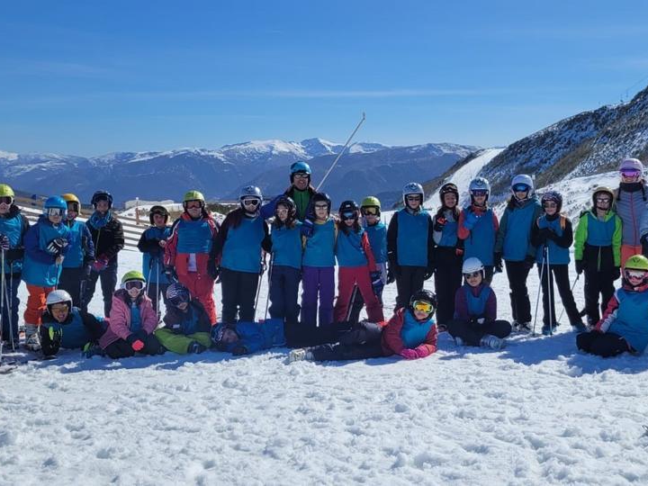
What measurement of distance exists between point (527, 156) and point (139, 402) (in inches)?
3053

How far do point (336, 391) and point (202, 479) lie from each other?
1.88m

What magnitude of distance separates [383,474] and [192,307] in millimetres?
4626

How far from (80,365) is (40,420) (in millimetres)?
1948

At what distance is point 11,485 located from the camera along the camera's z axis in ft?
13.6

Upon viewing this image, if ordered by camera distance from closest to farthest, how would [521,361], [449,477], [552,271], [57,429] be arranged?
[449,477]
[57,429]
[521,361]
[552,271]

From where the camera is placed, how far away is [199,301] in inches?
324

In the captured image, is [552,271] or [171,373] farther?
[552,271]

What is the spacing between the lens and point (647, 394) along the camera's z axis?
5.20 m

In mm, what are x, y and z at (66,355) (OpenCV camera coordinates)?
(-3032, 1326, 7711)

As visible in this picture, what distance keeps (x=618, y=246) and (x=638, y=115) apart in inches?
2386

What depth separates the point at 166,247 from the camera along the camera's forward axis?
838cm

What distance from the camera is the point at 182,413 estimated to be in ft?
17.5

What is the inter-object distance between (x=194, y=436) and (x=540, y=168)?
71308 mm

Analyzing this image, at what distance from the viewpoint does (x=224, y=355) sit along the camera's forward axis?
24.3ft

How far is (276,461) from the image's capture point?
4.30 meters

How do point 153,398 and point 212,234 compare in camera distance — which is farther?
point 212,234

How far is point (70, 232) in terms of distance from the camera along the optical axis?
817 centimetres

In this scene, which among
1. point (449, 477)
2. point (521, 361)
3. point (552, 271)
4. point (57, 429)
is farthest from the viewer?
point (552, 271)

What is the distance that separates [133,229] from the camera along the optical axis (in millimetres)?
28088

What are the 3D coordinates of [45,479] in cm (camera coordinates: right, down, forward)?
(-178, 152, 421)

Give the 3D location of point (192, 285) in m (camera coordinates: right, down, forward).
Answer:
(-1.69, 0.55, 8.32)

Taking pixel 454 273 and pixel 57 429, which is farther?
pixel 454 273
